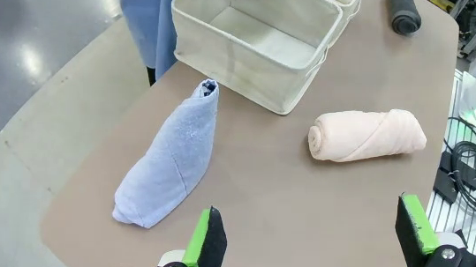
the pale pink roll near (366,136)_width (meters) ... 0.086
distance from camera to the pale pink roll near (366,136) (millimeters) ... 555
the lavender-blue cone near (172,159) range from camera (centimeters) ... 42.3
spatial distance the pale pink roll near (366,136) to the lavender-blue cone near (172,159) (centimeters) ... 33.1
